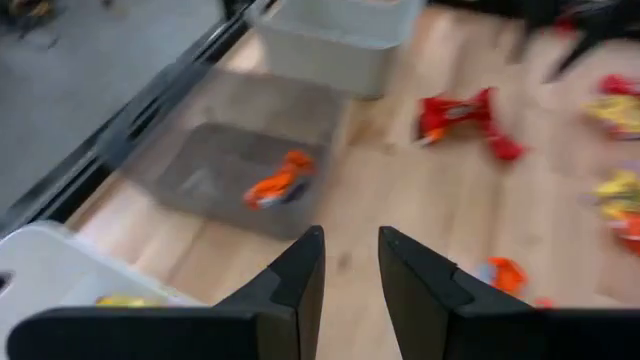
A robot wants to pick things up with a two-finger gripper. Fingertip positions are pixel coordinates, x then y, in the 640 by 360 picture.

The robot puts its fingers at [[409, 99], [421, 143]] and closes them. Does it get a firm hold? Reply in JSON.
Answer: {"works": false, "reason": "slips"}

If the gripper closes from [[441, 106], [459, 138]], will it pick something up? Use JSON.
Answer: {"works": true}

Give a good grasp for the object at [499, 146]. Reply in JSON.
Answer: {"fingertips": [[417, 109], [438, 146]]}

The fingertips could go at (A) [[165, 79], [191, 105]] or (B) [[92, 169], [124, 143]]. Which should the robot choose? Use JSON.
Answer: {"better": "A", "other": "finger_hits_object"}

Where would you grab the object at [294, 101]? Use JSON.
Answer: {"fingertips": [[247, 236], [253, 173]]}

